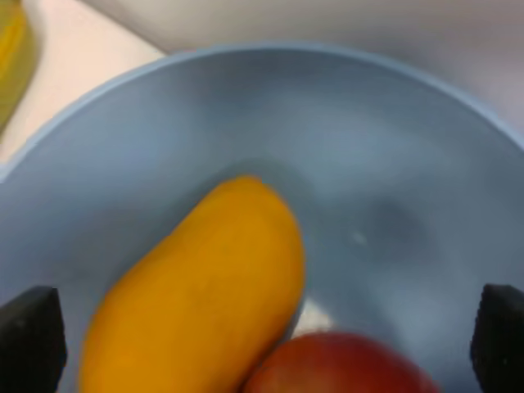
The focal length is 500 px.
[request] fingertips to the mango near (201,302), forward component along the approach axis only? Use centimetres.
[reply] 4.2
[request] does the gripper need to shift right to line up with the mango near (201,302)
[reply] no
